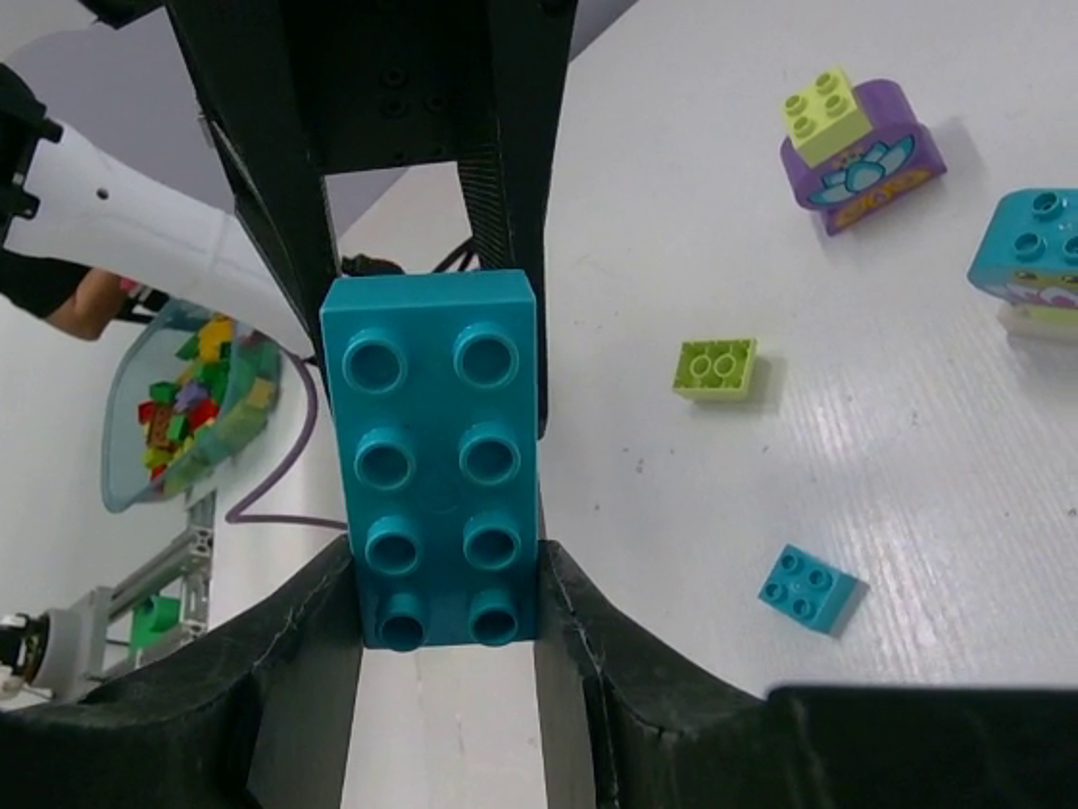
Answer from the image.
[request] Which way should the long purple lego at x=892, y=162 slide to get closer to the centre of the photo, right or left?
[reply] Left.
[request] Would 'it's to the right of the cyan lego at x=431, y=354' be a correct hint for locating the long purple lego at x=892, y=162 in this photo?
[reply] Yes.
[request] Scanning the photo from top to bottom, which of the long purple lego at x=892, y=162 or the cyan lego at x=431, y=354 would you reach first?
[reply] The long purple lego.
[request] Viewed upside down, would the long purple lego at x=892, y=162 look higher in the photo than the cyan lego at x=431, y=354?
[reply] No.
